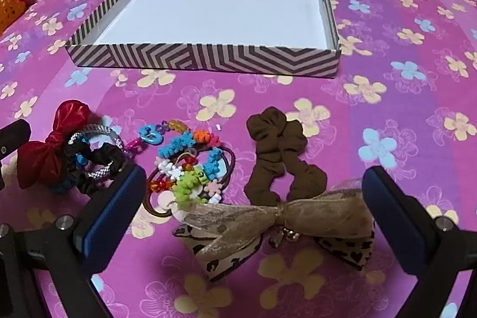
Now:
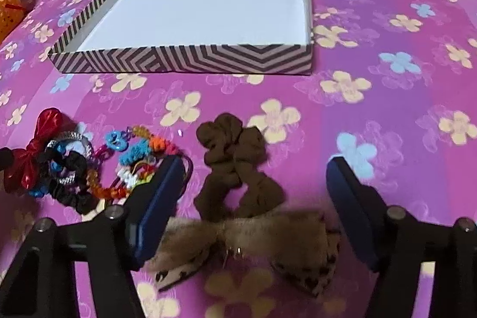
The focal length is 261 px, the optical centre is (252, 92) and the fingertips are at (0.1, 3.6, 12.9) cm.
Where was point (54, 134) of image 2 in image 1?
[79, 127]
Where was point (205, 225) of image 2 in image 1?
[263, 209]
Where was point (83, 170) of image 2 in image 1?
[119, 163]
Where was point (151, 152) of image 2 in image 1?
[194, 144]
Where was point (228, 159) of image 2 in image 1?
[276, 149]
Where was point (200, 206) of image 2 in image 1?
[251, 194]
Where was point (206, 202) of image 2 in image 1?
[258, 189]
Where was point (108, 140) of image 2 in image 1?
[142, 133]
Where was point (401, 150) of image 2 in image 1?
[416, 143]
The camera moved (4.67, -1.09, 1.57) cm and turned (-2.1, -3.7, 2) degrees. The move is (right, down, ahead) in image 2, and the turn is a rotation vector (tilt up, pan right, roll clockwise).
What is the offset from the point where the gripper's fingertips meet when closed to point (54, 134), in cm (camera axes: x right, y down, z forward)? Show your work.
In image 1: (79, 127)
Lens distortion: too large to triangulate
Depth ~ 20.1 cm
Right of the camera ~ -19.5 cm
Down from the camera ~ 4.2 cm
Offset = (right, down, depth) - fingertips = (-19.5, 4.2, 20.1) - (0.1, 3.6, 12.9) = (-19.6, 0.6, 7.2) cm
Would the fingertips close on that exact spot? no
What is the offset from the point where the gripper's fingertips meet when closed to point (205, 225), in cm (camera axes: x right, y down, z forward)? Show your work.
In image 1: (263, 209)
Lens distortion: too large to triangulate
Depth ~ 13.5 cm
Right of the camera ~ -2.7 cm
Down from the camera ~ 7.7 cm
Offset = (right, down, depth) - fingertips = (-2.7, 7.7, 13.5) - (0.1, 3.6, 12.9) = (-2.8, 4.1, 0.6) cm
Would the fingertips close on that exact spot? no
